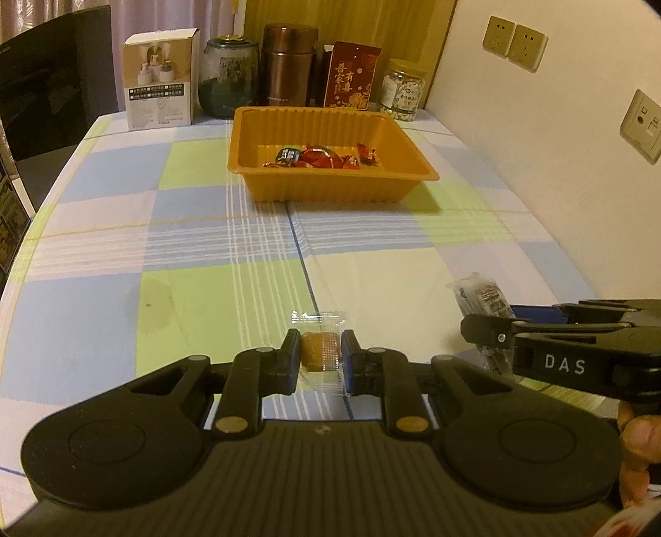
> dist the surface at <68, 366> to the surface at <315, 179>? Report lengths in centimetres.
That's roughly 34.0 cm.
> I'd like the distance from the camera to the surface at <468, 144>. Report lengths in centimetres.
64.2 cm.
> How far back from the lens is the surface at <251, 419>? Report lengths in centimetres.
Somewhere near 6.2 cm.
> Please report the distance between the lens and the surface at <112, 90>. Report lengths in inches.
26.4 in or so.
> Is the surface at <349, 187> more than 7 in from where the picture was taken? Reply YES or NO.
YES.
